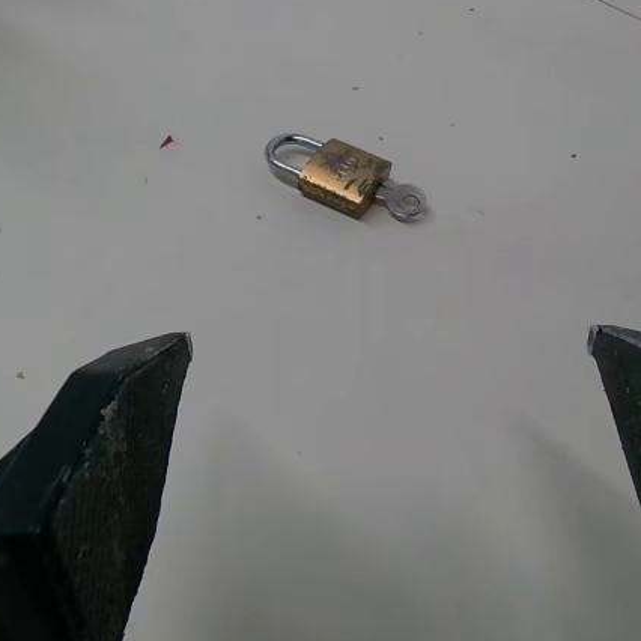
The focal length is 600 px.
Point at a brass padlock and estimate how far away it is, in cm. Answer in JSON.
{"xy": [345, 178], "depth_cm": 19.2}
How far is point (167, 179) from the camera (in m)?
0.196
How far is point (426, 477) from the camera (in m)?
0.128
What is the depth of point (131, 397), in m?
0.076
